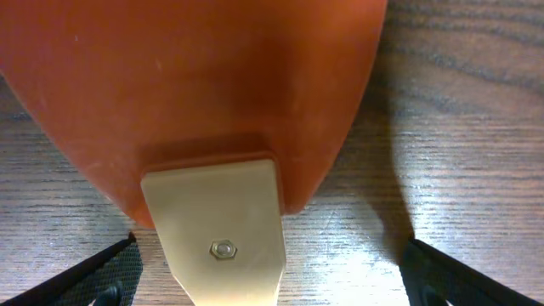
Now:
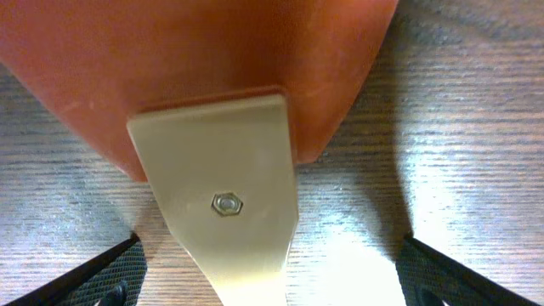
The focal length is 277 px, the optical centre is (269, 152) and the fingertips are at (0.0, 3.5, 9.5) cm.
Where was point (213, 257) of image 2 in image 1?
[210, 292]
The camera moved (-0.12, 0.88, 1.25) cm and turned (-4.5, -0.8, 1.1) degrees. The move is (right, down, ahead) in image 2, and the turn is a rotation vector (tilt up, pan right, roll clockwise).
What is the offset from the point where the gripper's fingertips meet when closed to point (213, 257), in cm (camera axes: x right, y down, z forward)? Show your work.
In image 1: (210, 292)
Lens distortion: small, but there's too little parallax to triangulate reliably
Estimated depth ≈ 7.5 cm
Right of the camera = (x − centre x) × depth ÷ focal length = (213 − 269) × 7.5 ÷ 277 = -1.5 cm
Down from the camera = (y − centre y) × depth ÷ focal length = (257 − 152) × 7.5 ÷ 277 = 2.8 cm
From the fingertips = (right, down, depth) − fingertips = (-1.5, 2.8, 7.5) − (0.0, 3.5, 9.5) = (-1.5, -0.7, -2.0) cm
Would closing now pinch that exact spot? maybe
